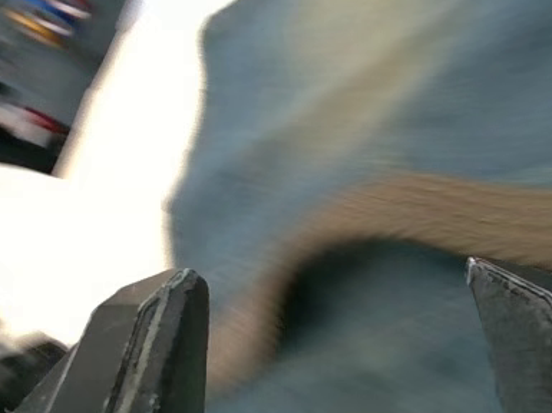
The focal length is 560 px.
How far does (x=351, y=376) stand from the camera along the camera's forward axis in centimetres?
14.7

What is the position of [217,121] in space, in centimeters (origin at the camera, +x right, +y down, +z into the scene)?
(-3.6, -5.3, 35.4)

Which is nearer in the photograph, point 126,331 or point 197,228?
point 126,331

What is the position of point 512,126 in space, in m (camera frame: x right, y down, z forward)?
(0.062, -0.021, 0.144)

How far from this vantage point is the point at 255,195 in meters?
0.260

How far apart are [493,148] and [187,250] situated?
0.615 ft

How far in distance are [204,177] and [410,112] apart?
16.6 centimetres

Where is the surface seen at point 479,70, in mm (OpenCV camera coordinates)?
(61, -41, 165)

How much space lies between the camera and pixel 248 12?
0.387 metres

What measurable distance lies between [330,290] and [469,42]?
0.091 metres

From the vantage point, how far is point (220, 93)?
1.221ft

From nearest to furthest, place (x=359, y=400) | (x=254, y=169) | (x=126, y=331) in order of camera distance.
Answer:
(x=126, y=331) → (x=359, y=400) → (x=254, y=169)

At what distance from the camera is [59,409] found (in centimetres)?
6.2

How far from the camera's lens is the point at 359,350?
149 mm

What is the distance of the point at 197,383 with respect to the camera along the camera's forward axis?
8.2 cm

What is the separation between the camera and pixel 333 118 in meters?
0.234

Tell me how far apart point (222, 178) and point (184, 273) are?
21.6 centimetres

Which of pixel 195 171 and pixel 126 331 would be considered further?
pixel 195 171

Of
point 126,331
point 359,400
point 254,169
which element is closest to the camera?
point 126,331

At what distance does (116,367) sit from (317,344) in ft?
0.338

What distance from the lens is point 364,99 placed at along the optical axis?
21.8cm

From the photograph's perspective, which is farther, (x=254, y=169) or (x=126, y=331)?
(x=254, y=169)
